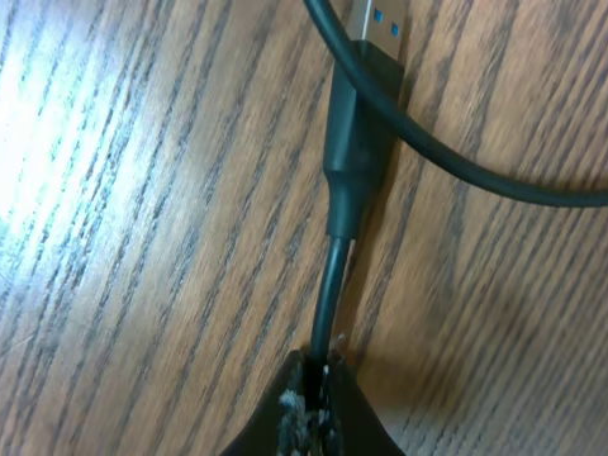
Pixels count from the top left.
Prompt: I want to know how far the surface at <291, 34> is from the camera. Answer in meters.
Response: around 0.086 m

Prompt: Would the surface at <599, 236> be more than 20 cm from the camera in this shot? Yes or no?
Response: no

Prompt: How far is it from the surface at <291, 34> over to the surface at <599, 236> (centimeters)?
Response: around 8.5 cm

